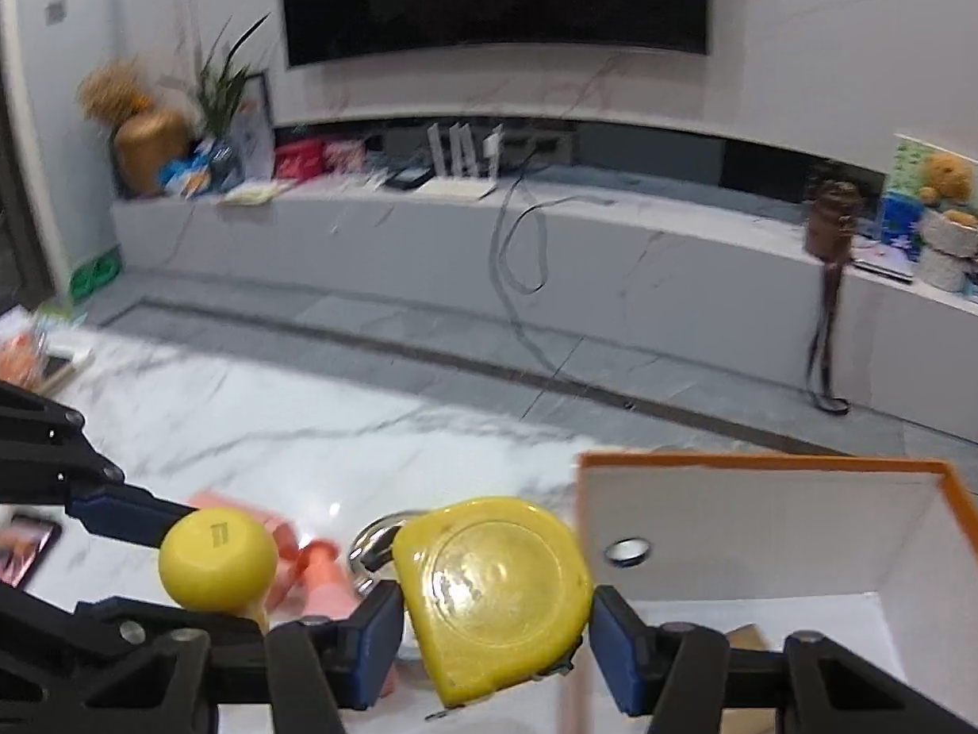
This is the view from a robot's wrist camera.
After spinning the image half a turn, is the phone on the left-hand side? No.
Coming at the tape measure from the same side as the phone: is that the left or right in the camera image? Left.
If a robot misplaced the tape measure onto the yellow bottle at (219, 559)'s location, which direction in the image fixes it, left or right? Right.
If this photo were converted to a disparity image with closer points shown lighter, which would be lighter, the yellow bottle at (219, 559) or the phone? The yellow bottle.
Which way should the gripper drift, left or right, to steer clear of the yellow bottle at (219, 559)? Right.
